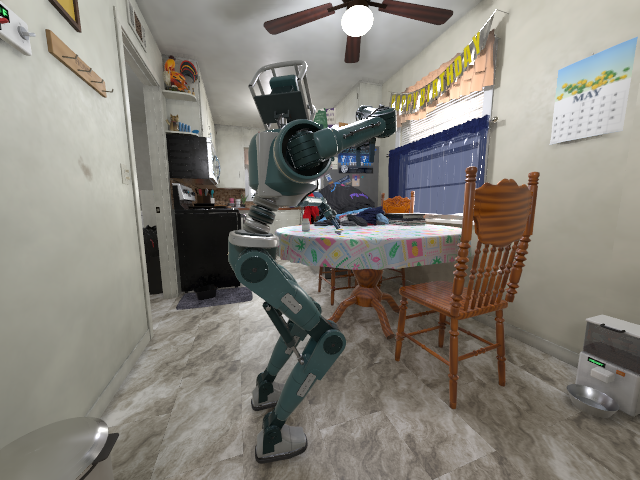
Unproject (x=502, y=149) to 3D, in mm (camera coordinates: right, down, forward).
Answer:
(1302, -646, 1736)

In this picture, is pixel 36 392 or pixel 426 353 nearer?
pixel 36 392

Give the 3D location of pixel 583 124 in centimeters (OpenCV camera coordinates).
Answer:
(142.8, -62.6, 131.9)

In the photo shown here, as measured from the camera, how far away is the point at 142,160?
4460 mm

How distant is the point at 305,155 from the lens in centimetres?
68.6

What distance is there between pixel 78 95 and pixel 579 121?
249.7 cm

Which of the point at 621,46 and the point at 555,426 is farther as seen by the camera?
the point at 621,46

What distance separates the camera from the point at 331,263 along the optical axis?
1.319m

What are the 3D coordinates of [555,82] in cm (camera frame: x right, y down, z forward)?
(138.9, -92.9, 143.5)

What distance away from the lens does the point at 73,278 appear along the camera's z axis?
3.204ft

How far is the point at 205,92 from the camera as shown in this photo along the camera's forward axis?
10.550 ft

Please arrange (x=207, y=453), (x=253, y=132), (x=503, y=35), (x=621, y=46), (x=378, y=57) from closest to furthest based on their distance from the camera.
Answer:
1. (x=207, y=453)
2. (x=621, y=46)
3. (x=503, y=35)
4. (x=378, y=57)
5. (x=253, y=132)

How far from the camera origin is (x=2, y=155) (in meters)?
0.704

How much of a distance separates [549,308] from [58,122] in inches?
104.62

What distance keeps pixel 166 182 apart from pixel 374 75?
2.586 metres

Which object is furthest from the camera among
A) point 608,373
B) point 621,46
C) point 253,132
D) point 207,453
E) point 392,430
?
point 253,132

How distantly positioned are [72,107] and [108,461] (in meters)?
1.295

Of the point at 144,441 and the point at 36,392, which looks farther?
the point at 144,441

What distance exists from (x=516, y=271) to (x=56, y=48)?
2.154m

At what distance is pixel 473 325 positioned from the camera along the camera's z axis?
6.242 ft

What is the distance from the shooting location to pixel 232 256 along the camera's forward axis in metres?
0.871

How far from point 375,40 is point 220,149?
10.864 feet

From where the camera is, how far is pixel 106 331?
119.3 centimetres
